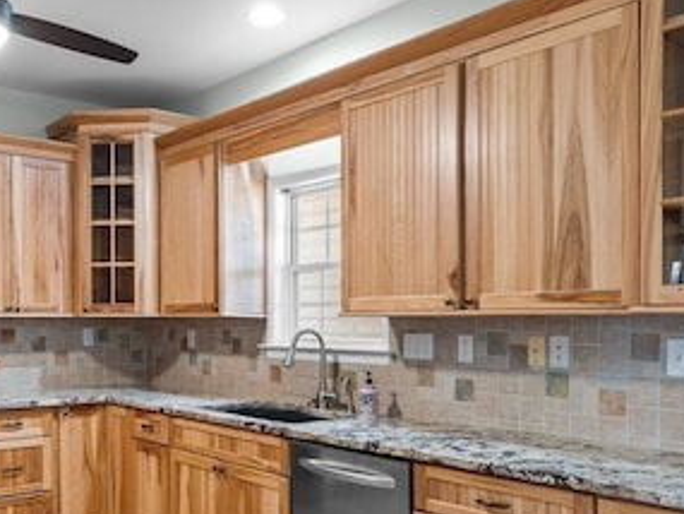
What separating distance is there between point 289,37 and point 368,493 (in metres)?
2.26

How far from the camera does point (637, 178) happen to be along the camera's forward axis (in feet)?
7.58

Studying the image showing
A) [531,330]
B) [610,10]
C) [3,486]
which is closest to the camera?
[610,10]

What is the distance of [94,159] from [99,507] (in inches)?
76.6

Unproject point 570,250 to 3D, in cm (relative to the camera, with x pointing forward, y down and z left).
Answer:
(247, -1, -69)

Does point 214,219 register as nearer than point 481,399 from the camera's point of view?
No

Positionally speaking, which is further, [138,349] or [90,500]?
[138,349]

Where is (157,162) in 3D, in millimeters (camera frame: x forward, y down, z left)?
(4232, -531, 1051)

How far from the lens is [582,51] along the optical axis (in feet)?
8.19

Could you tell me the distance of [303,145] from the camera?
3.58 m

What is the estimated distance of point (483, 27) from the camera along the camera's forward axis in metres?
2.73

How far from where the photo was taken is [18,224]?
3980 millimetres

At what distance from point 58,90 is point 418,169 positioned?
257cm

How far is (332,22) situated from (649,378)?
6.82ft

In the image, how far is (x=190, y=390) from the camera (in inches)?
172

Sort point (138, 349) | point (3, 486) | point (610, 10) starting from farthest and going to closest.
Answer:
point (138, 349) > point (3, 486) > point (610, 10)

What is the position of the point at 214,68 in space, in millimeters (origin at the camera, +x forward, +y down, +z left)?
(4186, -1019, 709)

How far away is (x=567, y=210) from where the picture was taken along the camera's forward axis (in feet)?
8.17

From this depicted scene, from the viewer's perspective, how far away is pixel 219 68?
165 inches

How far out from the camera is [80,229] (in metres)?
4.19

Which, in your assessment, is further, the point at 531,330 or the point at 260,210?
the point at 260,210

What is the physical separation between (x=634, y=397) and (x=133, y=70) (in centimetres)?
302

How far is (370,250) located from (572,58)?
38.9 inches
